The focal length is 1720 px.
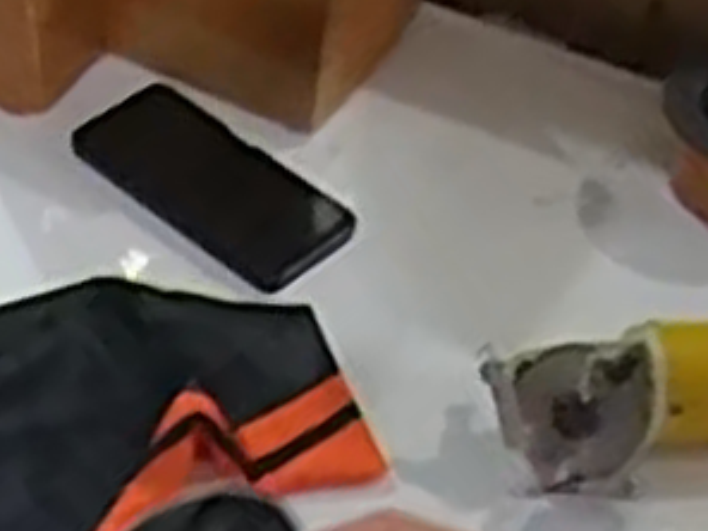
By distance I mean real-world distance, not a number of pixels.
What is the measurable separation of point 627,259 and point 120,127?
0.997 feet

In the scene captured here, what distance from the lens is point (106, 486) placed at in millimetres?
834

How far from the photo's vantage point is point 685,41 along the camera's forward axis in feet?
3.90

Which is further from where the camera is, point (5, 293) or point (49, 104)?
point (49, 104)

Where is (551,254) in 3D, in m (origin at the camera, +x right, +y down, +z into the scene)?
(0.113, -0.006, 1.014)

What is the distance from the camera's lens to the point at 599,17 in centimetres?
121.2

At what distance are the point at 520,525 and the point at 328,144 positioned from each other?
281mm

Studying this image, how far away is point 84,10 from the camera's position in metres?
1.06

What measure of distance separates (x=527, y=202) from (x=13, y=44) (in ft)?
1.04

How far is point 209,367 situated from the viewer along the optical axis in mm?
880

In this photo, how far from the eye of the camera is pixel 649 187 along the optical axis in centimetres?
106.5

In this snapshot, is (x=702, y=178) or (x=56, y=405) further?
(x=702, y=178)

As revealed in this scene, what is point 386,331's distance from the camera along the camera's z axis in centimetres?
91.2

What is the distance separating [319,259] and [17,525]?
239 mm

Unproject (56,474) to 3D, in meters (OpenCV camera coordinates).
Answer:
(-0.146, 0.103, 0.835)

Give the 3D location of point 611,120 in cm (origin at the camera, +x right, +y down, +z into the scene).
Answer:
(15.5, -8.8, 108.0)

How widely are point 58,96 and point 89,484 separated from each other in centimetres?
31.3

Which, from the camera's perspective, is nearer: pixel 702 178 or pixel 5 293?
pixel 5 293

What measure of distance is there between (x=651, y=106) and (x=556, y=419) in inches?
10.64

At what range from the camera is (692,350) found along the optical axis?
34.35 inches

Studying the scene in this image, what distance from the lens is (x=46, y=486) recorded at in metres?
0.83
